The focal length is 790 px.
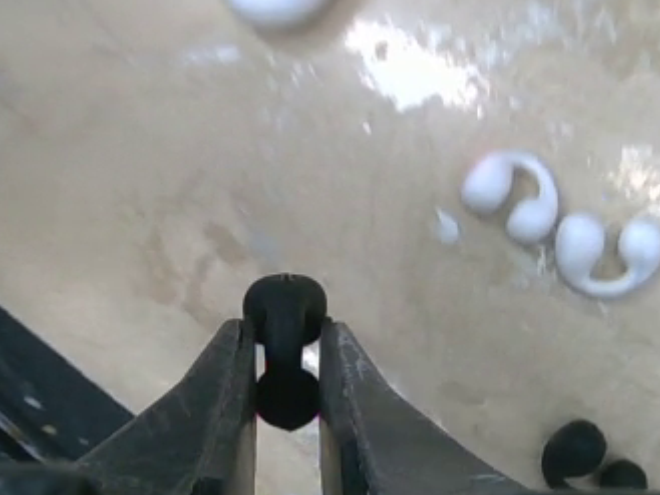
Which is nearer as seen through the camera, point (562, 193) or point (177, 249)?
point (562, 193)

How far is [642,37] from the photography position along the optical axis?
22.3 centimetres

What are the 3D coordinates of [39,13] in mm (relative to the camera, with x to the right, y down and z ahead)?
(-111, -89, 294)

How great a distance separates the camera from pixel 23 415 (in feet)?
0.925

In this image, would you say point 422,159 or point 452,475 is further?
point 422,159

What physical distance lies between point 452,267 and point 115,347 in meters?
0.119

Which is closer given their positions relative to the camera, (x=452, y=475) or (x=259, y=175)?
(x=452, y=475)

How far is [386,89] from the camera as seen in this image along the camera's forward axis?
0.246 meters

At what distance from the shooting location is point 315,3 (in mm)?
244

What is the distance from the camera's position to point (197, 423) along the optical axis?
0.303 ft

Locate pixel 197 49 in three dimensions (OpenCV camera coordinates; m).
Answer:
(-0.046, -0.068, 0.270)

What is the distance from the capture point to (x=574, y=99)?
0.748 feet

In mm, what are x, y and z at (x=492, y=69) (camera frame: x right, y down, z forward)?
(48, -53, 236)

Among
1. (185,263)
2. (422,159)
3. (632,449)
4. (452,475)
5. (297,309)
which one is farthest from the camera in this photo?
(185,263)

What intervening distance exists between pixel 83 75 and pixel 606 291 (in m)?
0.194

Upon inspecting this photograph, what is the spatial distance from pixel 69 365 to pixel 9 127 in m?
0.094

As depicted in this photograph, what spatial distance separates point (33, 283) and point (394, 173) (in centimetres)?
13.9

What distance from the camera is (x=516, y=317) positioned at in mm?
228

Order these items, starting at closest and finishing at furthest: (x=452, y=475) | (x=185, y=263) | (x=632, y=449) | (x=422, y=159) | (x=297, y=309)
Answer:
(x=452, y=475) → (x=297, y=309) → (x=632, y=449) → (x=422, y=159) → (x=185, y=263)

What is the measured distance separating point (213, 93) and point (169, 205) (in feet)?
0.134

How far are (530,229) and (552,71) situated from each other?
0.159 feet

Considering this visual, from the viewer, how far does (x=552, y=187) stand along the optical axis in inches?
8.76

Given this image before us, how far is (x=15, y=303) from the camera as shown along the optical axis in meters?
0.285
